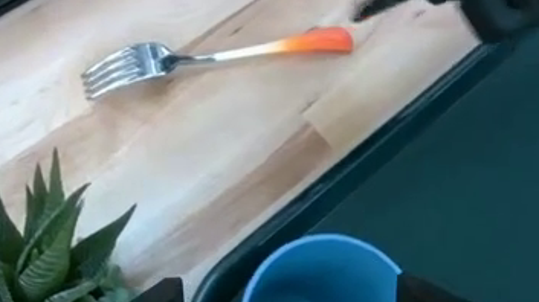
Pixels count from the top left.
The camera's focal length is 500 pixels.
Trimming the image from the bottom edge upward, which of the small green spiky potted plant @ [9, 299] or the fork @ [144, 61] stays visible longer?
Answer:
the fork
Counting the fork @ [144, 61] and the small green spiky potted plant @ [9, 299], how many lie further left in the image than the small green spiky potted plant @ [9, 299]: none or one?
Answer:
none
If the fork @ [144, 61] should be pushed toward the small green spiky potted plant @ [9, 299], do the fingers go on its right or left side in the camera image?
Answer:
right
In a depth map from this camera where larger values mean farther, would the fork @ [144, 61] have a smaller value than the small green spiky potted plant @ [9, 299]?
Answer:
no
